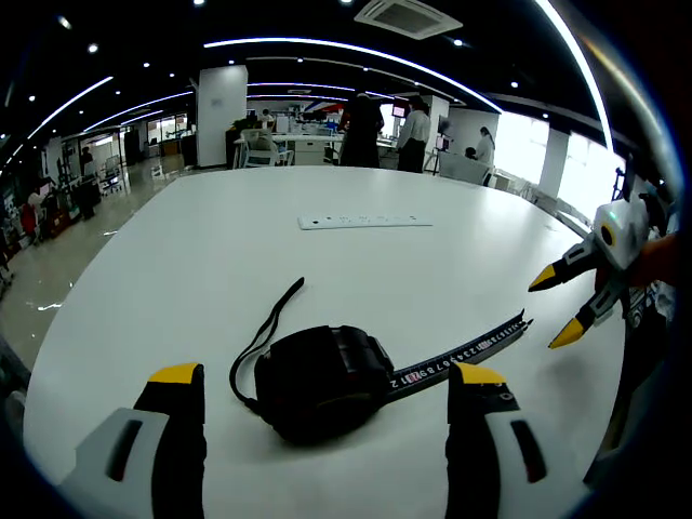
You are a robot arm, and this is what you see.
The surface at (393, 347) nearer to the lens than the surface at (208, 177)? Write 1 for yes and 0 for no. 1
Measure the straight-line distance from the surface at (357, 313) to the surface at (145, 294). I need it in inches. 10.9 in.
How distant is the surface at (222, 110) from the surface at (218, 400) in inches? 227.5 in.
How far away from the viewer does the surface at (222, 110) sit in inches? 153.2 in.
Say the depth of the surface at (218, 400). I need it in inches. 5.7 in.
